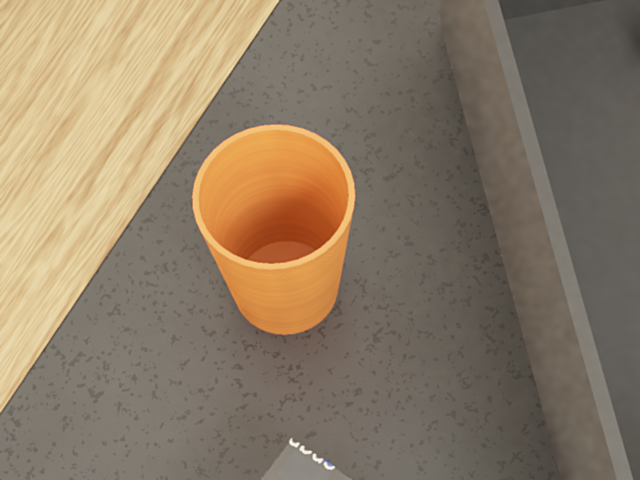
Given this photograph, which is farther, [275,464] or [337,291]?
[337,291]

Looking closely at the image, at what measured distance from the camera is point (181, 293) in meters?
1.22

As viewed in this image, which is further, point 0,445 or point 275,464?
point 0,445

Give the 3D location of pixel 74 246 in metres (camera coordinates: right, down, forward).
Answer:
(-0.255, 0.007, 2.273)

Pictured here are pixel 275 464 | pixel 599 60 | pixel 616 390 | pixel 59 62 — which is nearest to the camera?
pixel 275 464

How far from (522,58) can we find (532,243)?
0.21 metres

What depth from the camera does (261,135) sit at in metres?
1.14

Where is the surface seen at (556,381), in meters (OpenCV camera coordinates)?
(0.120, 0.072, 1.106)

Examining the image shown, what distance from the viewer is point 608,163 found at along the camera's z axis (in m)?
1.24

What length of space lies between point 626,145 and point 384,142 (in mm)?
138

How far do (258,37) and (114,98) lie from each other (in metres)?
1.08

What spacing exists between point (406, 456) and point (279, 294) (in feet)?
0.38

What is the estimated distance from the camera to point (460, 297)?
1.21 m

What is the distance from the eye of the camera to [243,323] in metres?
1.21

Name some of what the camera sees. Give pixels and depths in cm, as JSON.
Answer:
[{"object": "cup", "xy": [276, 221], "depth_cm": 120.8}]

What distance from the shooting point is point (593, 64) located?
1268 millimetres

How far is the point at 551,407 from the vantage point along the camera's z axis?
1.14 m

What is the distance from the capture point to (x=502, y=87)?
1.09 metres
